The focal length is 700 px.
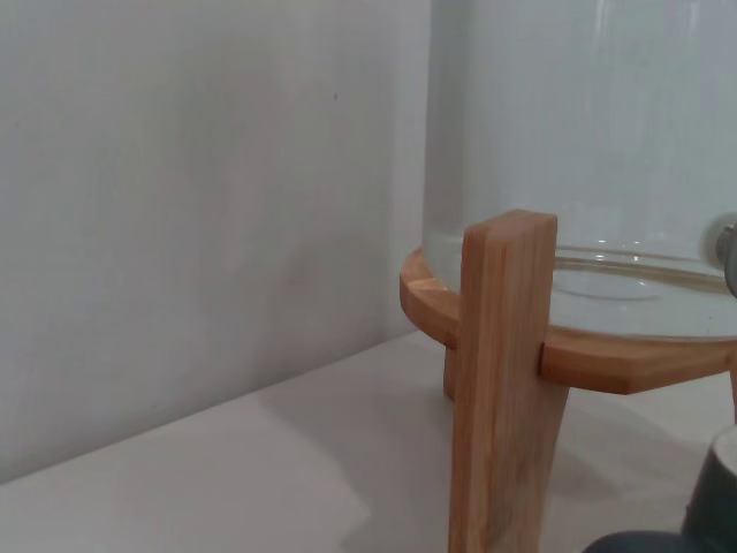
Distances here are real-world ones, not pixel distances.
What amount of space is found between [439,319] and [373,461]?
122mm

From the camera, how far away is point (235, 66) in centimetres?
34.7

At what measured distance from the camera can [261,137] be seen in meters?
0.369

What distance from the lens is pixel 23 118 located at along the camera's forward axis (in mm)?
290

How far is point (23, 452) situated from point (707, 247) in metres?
0.302

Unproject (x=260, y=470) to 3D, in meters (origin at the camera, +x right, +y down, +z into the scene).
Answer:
(-0.046, 0.089, 0.328)

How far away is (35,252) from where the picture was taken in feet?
1.014

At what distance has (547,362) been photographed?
0.216 metres

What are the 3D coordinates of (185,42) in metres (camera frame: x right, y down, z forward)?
(-0.081, -0.110, 0.327)

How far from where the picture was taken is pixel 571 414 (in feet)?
1.265

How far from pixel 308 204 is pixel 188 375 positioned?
0.380 feet

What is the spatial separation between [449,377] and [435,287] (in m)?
0.144

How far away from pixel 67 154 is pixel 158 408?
0.141m

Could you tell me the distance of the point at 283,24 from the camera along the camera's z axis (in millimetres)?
358

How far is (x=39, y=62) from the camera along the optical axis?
28.8 cm

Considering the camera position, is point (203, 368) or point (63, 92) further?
point (203, 368)

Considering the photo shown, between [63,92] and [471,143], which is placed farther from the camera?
[63,92]

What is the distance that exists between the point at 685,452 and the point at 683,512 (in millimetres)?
53

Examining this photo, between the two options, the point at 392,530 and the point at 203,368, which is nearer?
the point at 392,530

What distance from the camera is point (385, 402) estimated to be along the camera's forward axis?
39.2cm

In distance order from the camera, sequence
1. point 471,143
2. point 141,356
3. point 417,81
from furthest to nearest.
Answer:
point 417,81 > point 141,356 > point 471,143

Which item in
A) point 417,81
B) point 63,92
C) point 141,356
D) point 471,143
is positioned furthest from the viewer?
point 417,81

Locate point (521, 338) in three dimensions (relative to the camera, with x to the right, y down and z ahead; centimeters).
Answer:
(4.7, 1.7, 20.6)
